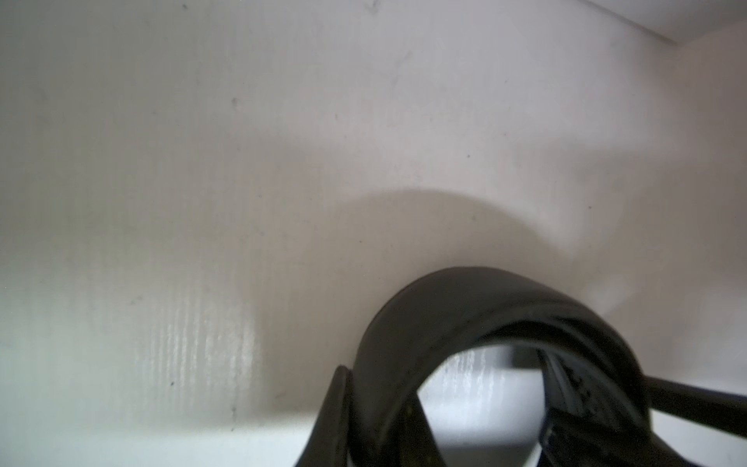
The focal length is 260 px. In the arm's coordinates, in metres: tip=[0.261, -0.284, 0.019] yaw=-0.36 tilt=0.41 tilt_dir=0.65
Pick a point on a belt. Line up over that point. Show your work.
Belt: pixel (582, 440)
Going straight down, the gripper lands at: (368, 368)
Gap right in the picture ≈ 0.085 m
Gap up in the picture ≈ -0.029 m
Picture right, in the arm's axes = (cos(yaw), sin(yaw)) = (cos(-0.36), sin(-0.36)) = (0.936, -0.352)
Picture up, in the arm's axes = (-sin(yaw), cos(yaw)) = (0.352, 0.936)
Move = gap right * picture right + gap up * picture up = 0.085 * (0.936, -0.352) + (-0.029) * (0.352, 0.936) = (0.069, -0.057) m
New position = tip + move = (0.261, -0.284) + (0.069, -0.057) = (0.330, -0.341) m
Length of the move = sqrt(0.069^2 + (-0.057)^2) = 0.089 m
Already lined up (within 0.02 m)? 0.089 >= 0.02, so no
